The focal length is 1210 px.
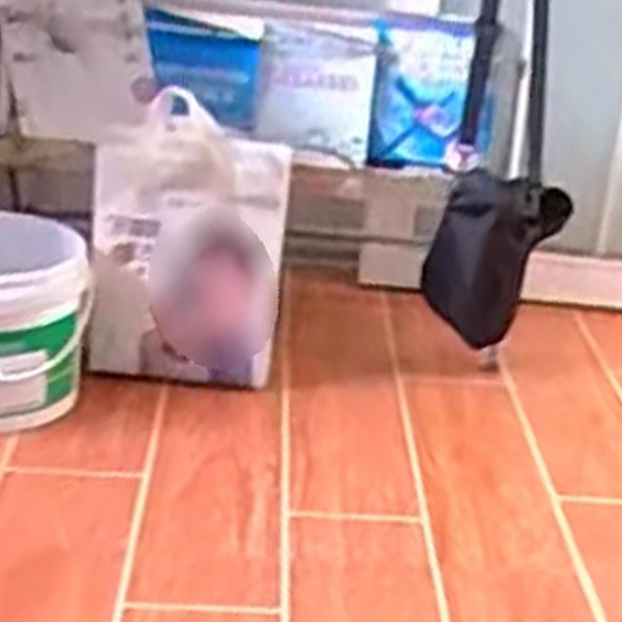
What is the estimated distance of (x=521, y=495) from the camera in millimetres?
1276

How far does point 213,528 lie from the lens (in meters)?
1.199

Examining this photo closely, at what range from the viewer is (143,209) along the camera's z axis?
1373mm

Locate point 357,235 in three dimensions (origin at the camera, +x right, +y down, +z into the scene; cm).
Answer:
(6.9, -10.8, 177.3)

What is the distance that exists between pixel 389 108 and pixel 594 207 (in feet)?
1.345

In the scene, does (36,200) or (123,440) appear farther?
(36,200)

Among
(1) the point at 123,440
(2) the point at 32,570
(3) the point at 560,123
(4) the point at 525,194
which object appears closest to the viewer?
(2) the point at 32,570

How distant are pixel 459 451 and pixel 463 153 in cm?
39.8

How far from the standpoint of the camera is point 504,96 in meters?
1.527

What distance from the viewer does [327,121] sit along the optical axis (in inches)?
60.45

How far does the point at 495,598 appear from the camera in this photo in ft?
3.732

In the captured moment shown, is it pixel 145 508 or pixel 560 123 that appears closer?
pixel 145 508

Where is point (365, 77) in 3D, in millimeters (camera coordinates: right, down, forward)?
(69, -287, 1530)

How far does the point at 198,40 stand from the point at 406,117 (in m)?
0.269

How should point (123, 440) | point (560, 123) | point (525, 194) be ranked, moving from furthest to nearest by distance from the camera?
point (560, 123)
point (525, 194)
point (123, 440)

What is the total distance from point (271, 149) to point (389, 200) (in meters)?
0.435

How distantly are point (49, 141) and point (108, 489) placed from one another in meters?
0.475

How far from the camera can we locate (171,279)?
4.735 feet

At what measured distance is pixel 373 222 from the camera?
5.912ft

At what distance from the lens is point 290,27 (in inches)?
59.26

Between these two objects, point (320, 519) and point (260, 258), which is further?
point (260, 258)

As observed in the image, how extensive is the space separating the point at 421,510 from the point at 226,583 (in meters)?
0.251

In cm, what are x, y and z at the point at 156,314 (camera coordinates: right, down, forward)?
(-18.2, 0.6, 146.3)
